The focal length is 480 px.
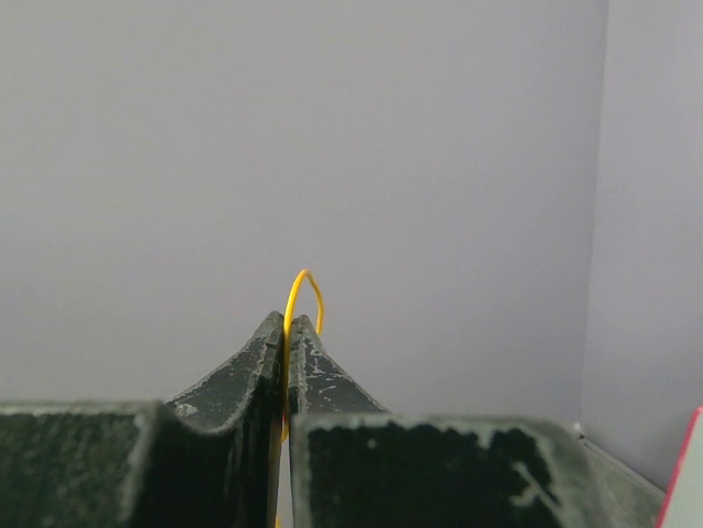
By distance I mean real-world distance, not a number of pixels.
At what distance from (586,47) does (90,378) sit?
865 millimetres

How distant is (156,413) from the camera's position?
3.4 cm

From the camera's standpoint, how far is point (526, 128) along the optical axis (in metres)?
0.759

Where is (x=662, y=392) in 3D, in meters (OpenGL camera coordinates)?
(0.526, -0.217, -0.846)

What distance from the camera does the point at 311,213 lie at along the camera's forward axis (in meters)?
0.646

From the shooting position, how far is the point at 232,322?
2.066ft

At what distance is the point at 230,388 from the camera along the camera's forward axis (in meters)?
0.085

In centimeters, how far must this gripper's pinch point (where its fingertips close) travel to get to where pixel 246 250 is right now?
49.1

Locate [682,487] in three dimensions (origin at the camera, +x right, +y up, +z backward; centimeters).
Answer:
(44.4, -30.2, -67.3)

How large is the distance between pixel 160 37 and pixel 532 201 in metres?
0.602

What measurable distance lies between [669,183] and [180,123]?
0.703 meters

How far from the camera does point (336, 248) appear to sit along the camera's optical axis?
67.2 centimetres

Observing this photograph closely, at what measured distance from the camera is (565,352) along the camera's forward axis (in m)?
0.944

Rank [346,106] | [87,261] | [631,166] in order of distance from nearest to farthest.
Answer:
[87,261] → [346,106] → [631,166]

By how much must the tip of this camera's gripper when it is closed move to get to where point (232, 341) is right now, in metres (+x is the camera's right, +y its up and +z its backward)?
(-0.144, -0.088, -0.489)

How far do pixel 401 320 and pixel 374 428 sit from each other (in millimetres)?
724

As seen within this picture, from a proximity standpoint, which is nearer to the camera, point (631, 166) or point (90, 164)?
point (90, 164)

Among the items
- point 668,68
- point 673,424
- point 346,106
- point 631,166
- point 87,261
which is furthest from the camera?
point 673,424

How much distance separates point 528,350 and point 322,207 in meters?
0.498

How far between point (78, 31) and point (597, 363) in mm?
1003

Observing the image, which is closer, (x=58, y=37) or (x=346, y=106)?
(x=58, y=37)

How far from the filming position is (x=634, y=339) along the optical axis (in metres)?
0.867

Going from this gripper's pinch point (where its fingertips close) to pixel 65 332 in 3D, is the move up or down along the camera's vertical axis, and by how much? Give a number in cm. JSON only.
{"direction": "down", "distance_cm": 6.6}

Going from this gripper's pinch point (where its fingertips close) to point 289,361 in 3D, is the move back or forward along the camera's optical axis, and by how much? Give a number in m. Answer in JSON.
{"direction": "back", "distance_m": 0.047}

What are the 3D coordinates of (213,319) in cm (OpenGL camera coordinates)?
(-18.4, -7.4, -61.7)

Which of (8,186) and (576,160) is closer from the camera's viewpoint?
(8,186)

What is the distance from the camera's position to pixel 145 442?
32mm
